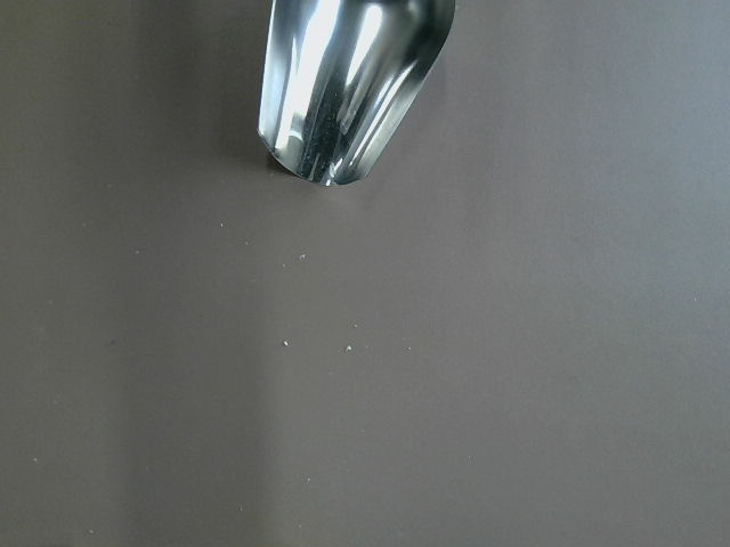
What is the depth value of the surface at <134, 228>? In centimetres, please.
32.2 centimetres.
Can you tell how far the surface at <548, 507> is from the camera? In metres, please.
0.338 metres.
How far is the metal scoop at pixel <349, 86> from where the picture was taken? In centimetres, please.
29.9 centimetres.
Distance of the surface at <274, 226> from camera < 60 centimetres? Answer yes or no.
Yes.
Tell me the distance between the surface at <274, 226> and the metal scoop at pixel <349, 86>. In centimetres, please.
9.4 centimetres.
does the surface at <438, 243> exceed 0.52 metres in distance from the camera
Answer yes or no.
No.
